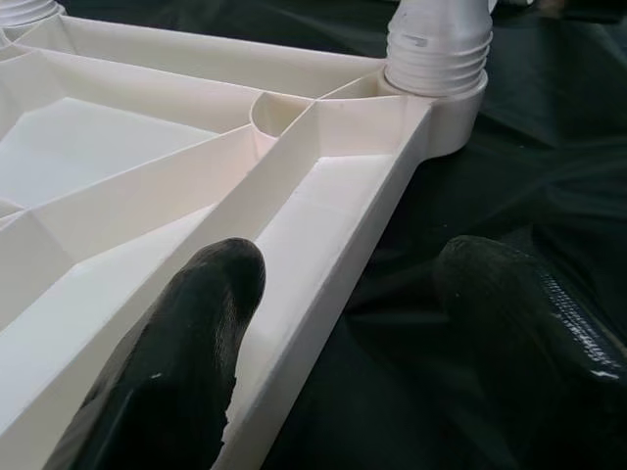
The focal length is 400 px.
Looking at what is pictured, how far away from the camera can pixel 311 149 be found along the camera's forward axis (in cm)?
21.5

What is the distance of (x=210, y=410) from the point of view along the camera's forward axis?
0.06 m

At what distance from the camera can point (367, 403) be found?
0.13 m

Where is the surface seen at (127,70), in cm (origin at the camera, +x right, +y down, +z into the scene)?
(-12.2, -10.6, 25.3)

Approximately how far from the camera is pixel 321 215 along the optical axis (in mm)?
193

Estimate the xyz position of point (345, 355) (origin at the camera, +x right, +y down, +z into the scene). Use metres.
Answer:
(0.010, 0.045, 0.148)

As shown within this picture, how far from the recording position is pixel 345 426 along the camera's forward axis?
0.424ft

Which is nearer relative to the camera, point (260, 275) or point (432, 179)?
point (260, 275)

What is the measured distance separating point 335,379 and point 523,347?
8.8cm

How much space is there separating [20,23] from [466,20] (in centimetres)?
36.7

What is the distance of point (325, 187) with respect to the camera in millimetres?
208

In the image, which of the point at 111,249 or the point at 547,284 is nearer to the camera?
the point at 547,284

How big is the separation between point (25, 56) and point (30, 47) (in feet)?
0.06

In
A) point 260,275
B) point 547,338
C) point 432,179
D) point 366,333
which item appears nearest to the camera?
point 547,338

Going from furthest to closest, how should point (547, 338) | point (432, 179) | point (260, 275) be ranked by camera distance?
point (432, 179) > point (260, 275) > point (547, 338)

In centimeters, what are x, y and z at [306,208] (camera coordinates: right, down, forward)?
(-0.6, -1.3, 19.8)

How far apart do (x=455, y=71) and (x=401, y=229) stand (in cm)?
8.8

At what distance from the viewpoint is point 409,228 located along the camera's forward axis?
0.631ft

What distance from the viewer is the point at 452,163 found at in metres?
0.24

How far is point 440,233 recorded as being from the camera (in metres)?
0.19

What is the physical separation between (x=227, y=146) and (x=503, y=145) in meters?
0.17

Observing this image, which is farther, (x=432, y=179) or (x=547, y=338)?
(x=432, y=179)

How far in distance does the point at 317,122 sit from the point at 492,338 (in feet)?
0.55
